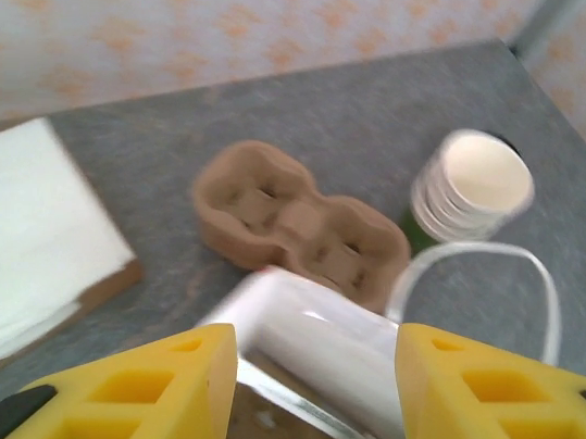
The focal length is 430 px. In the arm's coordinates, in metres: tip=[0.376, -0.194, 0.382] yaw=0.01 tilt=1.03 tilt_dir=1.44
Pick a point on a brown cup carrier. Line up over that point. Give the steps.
Brown cup carrier: at (263, 211)
Where the gripper would land: (230, 427)
Gap right in the image ≈ 0.012 m
Gap up in the image ≈ 0.196 m
Image right, in the arm's axes = (cos(yaw), sin(yaw)) = (cos(0.01), sin(0.01)) = (1.000, 0.010)
Image up, in the arm's axes = (-sin(yaw), cos(yaw)) = (-0.010, 1.000)
Move = gap right × image right + gap up × image up = 0.012 × (1.000, 0.010) + 0.196 × (-0.010, 1.000) = (0.010, 0.196) m
New position = tip + move = (0.376, -0.194) + (0.010, 0.196) = (0.386, 0.002) m
Length of the move = √(0.010² + 0.196²) = 0.196 m
Lined up before the move (within 0.02 m)? 0.196 ≥ 0.02, so no
